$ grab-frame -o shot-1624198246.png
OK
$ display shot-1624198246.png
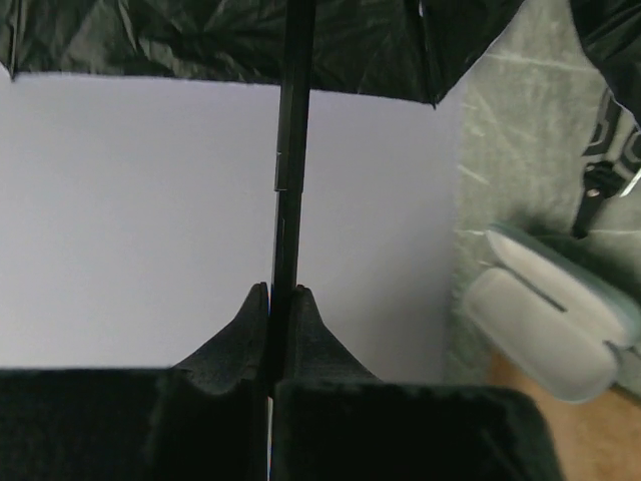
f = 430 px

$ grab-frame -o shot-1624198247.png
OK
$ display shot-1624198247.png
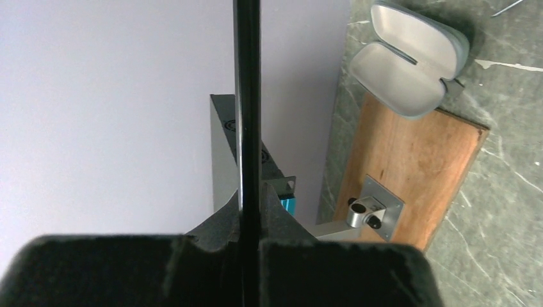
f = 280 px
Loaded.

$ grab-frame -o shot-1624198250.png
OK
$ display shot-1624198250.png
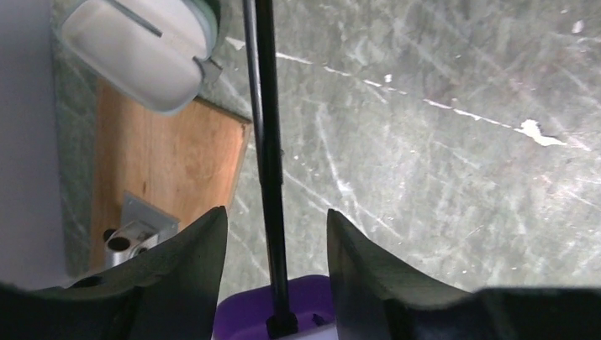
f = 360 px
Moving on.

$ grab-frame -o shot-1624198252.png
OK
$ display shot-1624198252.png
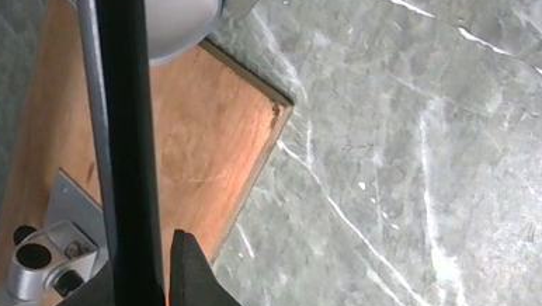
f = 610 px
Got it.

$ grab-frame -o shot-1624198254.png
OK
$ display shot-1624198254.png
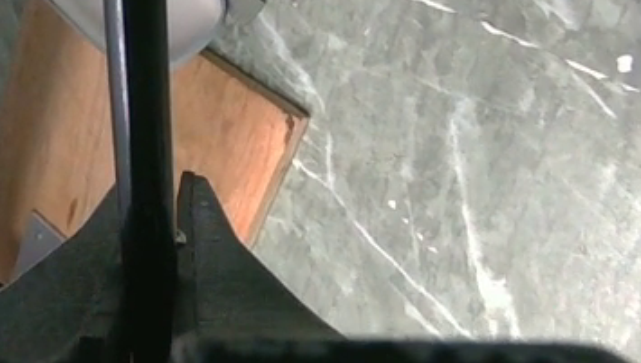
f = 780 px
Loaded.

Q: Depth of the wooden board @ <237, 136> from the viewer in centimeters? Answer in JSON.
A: {"estimate_cm": 43.4}
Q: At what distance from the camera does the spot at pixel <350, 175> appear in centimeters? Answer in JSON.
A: {"estimate_cm": 41.7}
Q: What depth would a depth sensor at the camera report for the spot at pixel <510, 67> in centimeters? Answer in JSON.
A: {"estimate_cm": 36.5}
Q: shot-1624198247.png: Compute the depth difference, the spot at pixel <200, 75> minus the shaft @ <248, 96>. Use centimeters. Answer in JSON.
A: {"estimate_cm": 41.8}
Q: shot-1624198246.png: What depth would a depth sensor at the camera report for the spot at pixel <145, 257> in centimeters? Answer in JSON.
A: {"estimate_cm": 47.1}
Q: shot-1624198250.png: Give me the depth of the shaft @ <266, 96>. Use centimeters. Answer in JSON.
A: {"estimate_cm": 11.3}
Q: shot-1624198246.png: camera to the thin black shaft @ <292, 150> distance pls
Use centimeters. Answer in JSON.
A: {"estimate_cm": 13.0}
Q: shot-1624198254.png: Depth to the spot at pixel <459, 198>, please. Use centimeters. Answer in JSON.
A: {"estimate_cm": 39.1}
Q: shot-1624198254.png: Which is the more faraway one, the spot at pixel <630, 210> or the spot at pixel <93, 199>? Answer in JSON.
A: {"estimate": "spot at pixel <93, 199>"}
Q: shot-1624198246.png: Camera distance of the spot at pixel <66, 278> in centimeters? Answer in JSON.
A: {"estimate_cm": 44.5}
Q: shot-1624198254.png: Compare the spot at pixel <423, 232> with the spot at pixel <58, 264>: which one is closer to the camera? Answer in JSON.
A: {"estimate": "spot at pixel <58, 264>"}
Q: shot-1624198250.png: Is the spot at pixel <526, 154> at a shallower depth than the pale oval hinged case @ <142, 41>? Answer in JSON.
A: {"estimate": true}
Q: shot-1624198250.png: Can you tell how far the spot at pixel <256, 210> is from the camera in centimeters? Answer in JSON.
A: {"estimate_cm": 44.4}
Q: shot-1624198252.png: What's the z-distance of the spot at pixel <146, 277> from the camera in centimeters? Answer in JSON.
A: {"estimate_cm": 8.8}
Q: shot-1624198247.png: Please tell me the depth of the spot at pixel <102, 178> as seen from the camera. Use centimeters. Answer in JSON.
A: {"estimate_cm": 50.5}
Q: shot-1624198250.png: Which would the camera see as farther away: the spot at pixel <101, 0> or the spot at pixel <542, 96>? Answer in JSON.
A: {"estimate": "spot at pixel <101, 0>"}
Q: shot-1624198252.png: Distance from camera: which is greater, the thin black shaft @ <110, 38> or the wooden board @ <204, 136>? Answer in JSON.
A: {"estimate": "wooden board"}
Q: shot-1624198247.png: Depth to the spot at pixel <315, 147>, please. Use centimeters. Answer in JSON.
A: {"estimate_cm": 68.2}
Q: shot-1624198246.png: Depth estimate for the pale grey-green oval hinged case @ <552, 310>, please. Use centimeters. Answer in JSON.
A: {"estimate_cm": 48.0}
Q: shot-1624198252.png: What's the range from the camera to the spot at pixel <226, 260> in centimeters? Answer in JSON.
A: {"estimate_cm": 43.4}
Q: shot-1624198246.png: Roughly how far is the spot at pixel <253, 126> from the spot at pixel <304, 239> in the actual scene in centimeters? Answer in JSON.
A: {"estimate_cm": 15.1}
